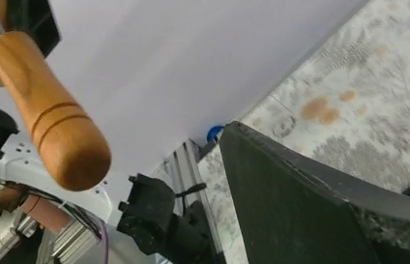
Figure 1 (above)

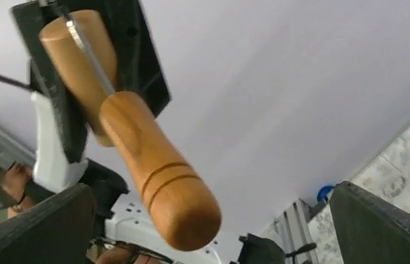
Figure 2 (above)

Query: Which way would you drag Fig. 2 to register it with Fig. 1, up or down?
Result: up
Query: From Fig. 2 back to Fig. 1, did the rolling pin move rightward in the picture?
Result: no
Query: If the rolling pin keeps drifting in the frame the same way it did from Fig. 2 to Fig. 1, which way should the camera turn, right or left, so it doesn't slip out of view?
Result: left
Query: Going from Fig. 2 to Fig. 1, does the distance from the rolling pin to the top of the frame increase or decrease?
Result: decrease
